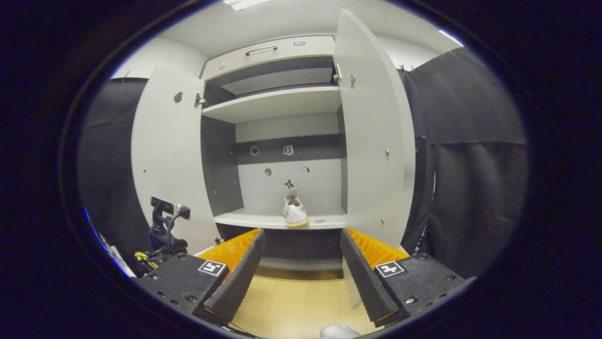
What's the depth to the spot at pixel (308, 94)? 40.1 cm
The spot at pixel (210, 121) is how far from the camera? 48.3 cm
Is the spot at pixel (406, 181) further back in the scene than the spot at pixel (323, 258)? no
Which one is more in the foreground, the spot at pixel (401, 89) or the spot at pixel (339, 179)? the spot at pixel (401, 89)
